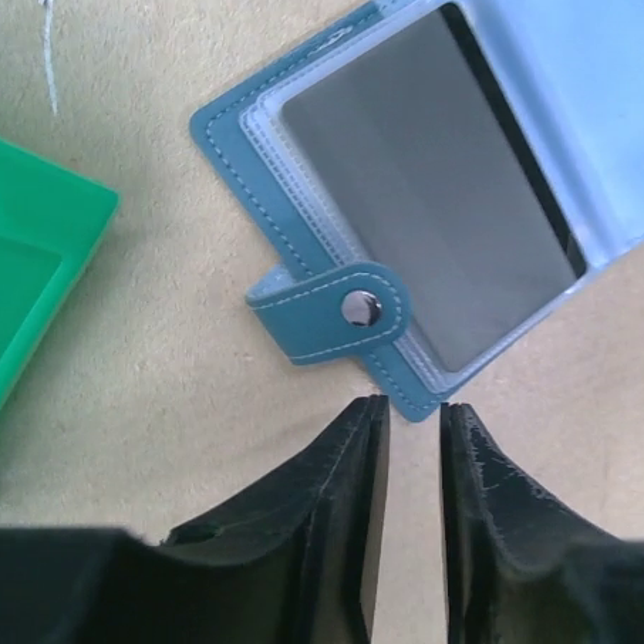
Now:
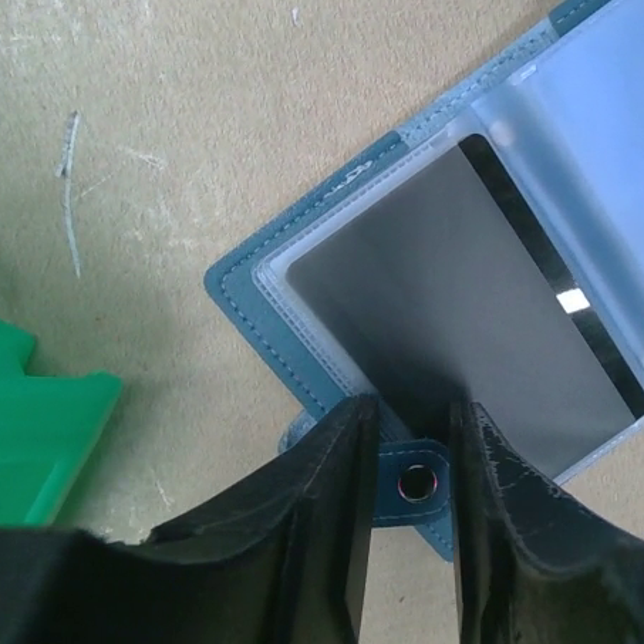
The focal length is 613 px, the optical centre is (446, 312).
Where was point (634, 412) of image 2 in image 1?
[574, 273]
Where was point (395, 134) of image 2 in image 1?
[373, 5]
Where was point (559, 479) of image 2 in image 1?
[506, 342]
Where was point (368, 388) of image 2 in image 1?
[348, 241]
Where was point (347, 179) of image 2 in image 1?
[329, 40]
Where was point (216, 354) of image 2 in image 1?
[194, 205]
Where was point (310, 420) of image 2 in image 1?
[283, 277]
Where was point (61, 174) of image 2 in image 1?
[43, 3]
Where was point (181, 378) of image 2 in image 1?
[157, 228]
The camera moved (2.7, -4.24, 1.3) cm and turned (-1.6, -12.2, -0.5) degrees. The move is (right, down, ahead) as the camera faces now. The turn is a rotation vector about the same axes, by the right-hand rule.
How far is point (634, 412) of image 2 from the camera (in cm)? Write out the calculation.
In image 1: (574, 273)
Lens distortion: small
Corrected for the turn = (574, 273) rotated by (1.6, 12.2, 0.5) degrees = (720, 254)
Shift in y = 254 - 412 = -158 px
Pixels from centre = 254 - 312 = -58 px
Depth = (focal length * move down - pixels from centre * move ahead) / shift = (613 * (-4.24) - (-58) * 1.3) / (-158) = (-2599.12 - (-75.4)) / (-158) = -2523.72 / (-158) = 16.0 cm
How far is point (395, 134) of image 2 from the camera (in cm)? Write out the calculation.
In image 1: (373, 5)
Lens distortion: small
Corrected for the turn = (373, 5) rotated by (1.6, 12.2, 0.5) degrees = (507, -16)
Shift in y = -16 - 134 = -150 px
Pixels from centre = -16 - 312 = -328 px
Depth = (focal length * move down - pixels from centre * move ahead) / shift = (613 * (-4.24) - (-328) * 1.3) / (-150) = (-2599.12 - (-426.4)) / (-150) = -2172.72 / (-150) = 14.5 cm
